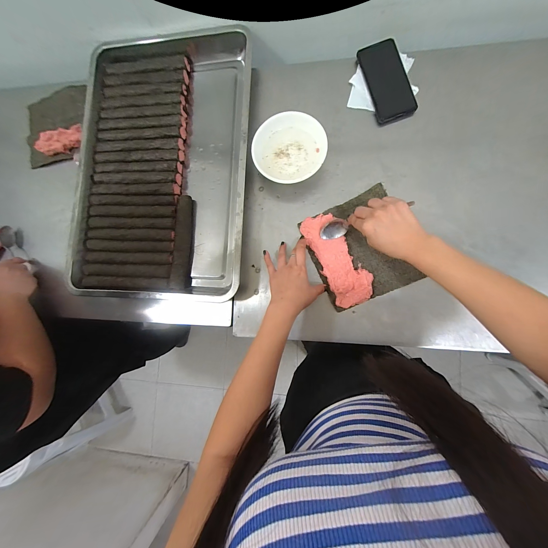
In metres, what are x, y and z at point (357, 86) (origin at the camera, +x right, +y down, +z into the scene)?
(0.176, -0.396, 0.489)

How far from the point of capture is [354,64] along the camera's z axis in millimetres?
501

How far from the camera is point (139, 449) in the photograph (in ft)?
4.138

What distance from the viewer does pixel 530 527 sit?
99 mm

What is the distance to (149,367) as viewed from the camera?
1.223 m

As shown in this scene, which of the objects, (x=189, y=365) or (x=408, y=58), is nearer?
(x=408, y=58)

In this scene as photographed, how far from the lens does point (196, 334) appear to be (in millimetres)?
1296

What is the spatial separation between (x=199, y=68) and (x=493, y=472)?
0.791 metres

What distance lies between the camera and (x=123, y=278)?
19.01 inches

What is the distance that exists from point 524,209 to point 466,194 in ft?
0.336

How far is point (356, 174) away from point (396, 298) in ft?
0.858

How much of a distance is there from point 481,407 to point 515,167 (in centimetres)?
118.8

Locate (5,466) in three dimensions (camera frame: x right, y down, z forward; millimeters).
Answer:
(-573, 412, 495)

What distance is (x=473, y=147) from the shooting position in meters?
0.443

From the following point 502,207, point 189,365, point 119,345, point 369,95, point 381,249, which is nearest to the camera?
point 381,249

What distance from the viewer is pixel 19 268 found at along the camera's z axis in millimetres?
517

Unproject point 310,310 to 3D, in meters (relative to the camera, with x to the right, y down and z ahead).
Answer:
(0.074, 0.073, 0.466)

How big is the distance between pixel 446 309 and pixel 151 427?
4.983 feet

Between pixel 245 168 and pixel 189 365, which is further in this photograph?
pixel 189 365

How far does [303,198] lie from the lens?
0.487 m

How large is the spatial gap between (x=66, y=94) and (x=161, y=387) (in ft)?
4.188

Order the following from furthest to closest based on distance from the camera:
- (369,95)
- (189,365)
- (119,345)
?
(189,365) → (119,345) → (369,95)

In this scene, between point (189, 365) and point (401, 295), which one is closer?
point (401, 295)
